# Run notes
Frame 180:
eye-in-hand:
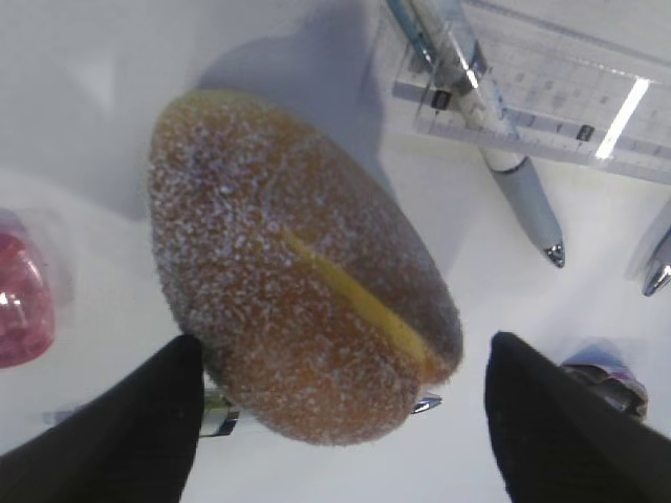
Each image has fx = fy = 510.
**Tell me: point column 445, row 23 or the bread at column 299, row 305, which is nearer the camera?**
bread at column 299, row 305

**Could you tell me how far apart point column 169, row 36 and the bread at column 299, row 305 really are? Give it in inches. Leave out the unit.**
2.9

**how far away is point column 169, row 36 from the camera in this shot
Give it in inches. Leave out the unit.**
4.9

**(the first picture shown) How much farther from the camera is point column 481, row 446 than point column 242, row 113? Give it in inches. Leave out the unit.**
5.8

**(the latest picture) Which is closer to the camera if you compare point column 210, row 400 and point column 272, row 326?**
point column 272, row 326

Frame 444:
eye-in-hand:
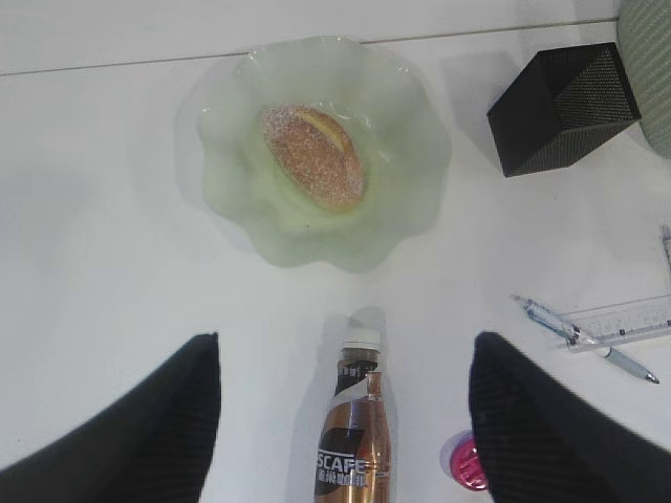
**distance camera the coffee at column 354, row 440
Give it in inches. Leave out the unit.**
15.3

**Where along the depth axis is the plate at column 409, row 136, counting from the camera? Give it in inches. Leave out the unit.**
18.8

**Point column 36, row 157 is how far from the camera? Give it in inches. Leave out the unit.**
18.3

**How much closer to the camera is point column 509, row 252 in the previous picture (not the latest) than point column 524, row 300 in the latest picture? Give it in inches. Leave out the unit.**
11.6

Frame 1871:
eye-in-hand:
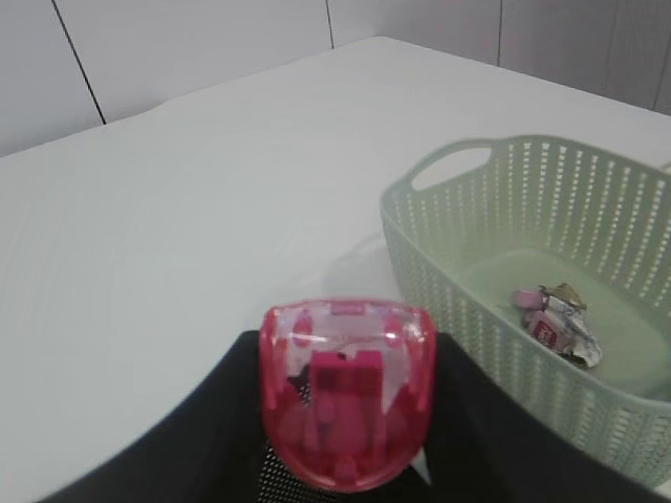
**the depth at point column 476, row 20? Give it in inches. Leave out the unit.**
42.1

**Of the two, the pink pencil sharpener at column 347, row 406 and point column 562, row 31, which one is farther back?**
point column 562, row 31

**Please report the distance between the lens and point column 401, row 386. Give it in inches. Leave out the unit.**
4.2

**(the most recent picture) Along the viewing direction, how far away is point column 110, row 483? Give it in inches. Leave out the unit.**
2.5

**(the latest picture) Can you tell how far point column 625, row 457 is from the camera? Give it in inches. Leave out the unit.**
8.2

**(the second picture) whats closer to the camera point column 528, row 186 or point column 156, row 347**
point column 156, row 347

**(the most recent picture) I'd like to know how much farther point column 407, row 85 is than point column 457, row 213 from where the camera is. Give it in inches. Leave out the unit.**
13.7

